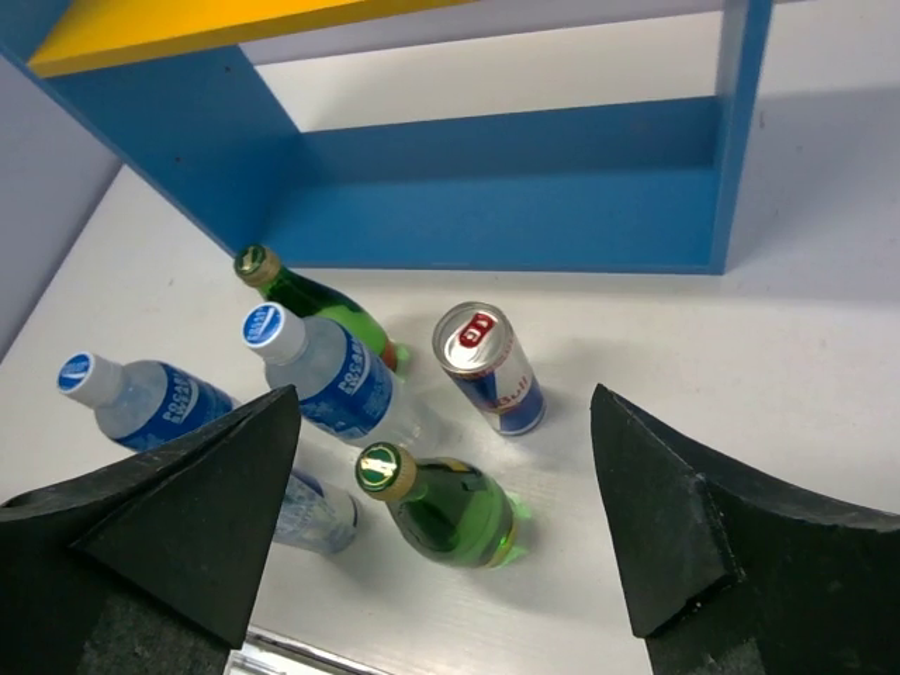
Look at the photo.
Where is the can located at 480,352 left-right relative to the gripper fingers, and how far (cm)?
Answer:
1.6 cm to the right
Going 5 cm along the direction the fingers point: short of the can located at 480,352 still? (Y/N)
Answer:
Y
